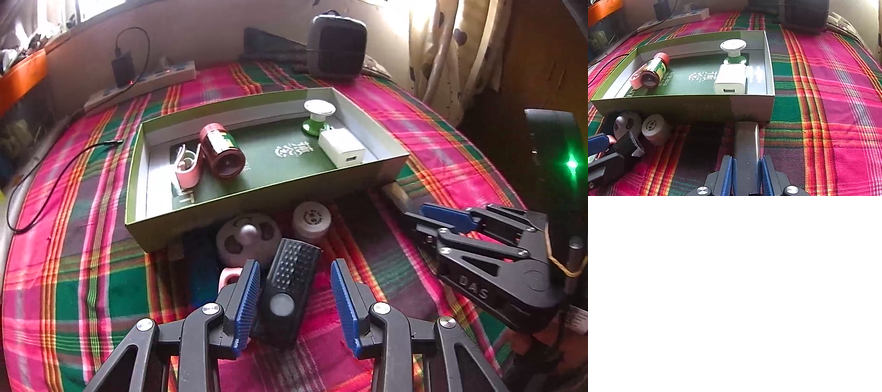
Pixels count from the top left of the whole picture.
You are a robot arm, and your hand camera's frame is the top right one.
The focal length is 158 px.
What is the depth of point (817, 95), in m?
0.175
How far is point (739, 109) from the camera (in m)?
0.142
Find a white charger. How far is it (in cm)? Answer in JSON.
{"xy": [730, 79], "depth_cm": 16.4}
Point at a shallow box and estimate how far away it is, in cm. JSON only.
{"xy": [684, 105], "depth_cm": 13.9}
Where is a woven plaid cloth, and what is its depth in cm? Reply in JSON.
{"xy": [848, 107], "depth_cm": 16.3}
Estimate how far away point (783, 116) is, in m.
0.158
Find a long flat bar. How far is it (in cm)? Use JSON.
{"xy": [747, 153], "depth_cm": 12.4}
